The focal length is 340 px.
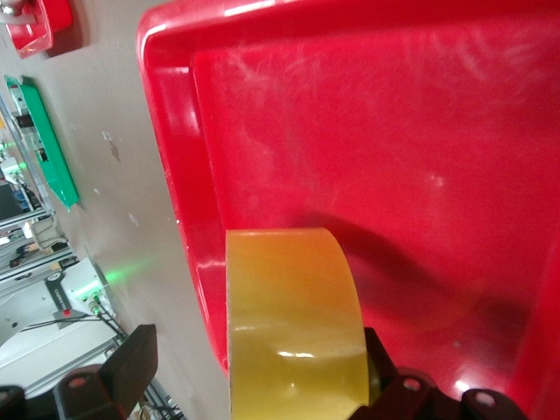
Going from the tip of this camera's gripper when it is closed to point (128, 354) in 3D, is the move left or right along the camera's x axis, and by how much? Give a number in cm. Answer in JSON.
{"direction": "left", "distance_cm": 4.5}

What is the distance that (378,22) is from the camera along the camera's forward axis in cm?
12.1

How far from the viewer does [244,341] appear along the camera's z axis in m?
0.124

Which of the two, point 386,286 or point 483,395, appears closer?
point 483,395

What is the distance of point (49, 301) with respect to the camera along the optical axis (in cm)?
105.0

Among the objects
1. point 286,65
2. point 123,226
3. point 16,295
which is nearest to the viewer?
point 286,65

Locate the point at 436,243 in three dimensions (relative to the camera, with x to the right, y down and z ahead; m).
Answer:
(0.065, 0.014, 0.143)

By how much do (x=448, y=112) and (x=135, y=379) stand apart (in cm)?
15.1

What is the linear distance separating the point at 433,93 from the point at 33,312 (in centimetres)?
126.3

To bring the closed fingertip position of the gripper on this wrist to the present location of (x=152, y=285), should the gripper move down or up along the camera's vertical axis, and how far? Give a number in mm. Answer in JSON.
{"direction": "down", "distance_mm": 71}

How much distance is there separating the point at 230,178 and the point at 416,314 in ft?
0.510

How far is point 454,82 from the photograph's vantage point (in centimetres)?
11.5

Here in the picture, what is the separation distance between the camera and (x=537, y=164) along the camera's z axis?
0.347ft

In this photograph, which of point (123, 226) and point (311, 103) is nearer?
point (311, 103)

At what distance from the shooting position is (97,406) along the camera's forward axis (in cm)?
9.4

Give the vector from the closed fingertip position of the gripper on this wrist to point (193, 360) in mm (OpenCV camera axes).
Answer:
(-138, 191, 404)

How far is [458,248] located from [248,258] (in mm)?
87

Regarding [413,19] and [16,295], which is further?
[16,295]

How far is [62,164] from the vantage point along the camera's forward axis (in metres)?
0.835

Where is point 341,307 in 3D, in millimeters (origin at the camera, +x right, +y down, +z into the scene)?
(23, 37, 131)

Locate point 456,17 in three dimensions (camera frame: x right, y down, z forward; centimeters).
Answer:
(5.4, -6.0, 10.4)

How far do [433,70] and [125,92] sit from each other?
1.081 feet

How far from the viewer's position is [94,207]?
2.472 ft

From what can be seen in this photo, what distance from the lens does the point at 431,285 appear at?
15.3cm

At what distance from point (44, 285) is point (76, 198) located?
38.6 cm

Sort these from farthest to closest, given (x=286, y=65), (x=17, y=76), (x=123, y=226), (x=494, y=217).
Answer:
(x=17, y=76), (x=123, y=226), (x=286, y=65), (x=494, y=217)

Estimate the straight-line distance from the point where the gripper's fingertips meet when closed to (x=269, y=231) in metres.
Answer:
0.050
